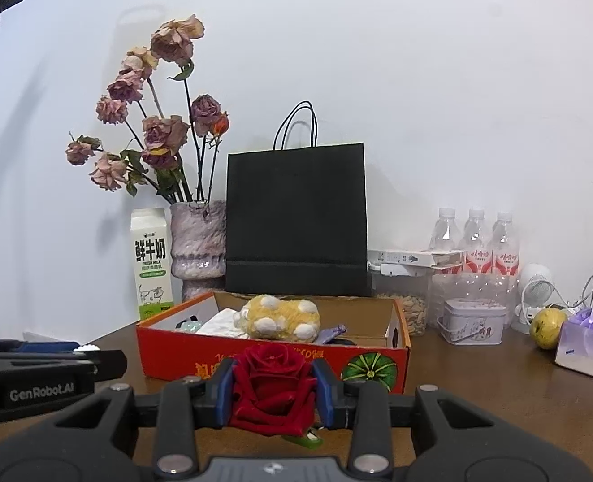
Measure the straight-line distance from the point at [342, 306] to the red rose at [274, 385]. I need it in cm.

43.2 cm

Say the depth of the point at [235, 436]. I need it in cm.

26.4 cm

Depth of the red rose at [274, 385] from the viewer? I need it in cm.

11.9 cm

